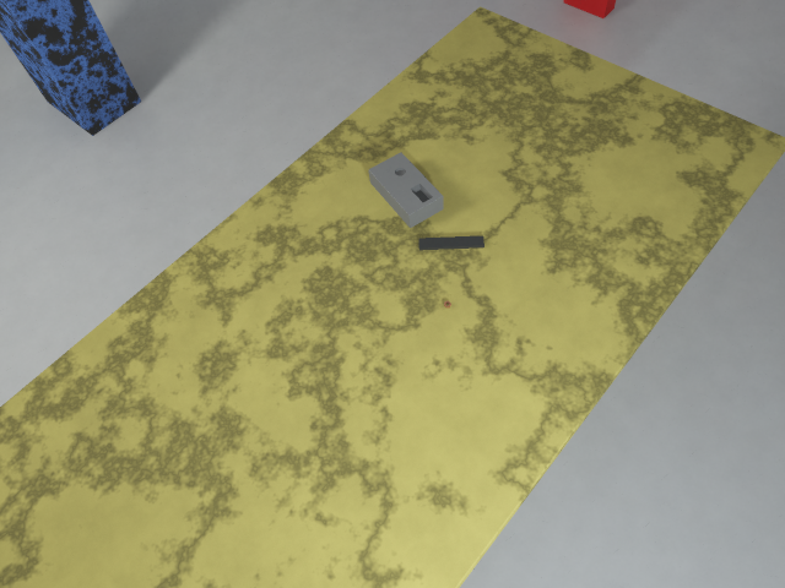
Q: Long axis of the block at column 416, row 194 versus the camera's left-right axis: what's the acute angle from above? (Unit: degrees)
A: 57
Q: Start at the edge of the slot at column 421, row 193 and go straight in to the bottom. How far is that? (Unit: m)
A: 0.016
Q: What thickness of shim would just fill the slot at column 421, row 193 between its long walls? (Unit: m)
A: 0.020
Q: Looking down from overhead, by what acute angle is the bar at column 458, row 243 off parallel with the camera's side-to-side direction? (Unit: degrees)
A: 0
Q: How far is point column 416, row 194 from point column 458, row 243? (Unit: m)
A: 0.115
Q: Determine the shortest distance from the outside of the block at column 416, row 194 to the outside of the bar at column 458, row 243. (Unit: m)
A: 0.029
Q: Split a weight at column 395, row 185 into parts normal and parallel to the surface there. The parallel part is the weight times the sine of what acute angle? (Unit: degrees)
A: 0
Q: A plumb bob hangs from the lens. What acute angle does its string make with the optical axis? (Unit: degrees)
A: 32
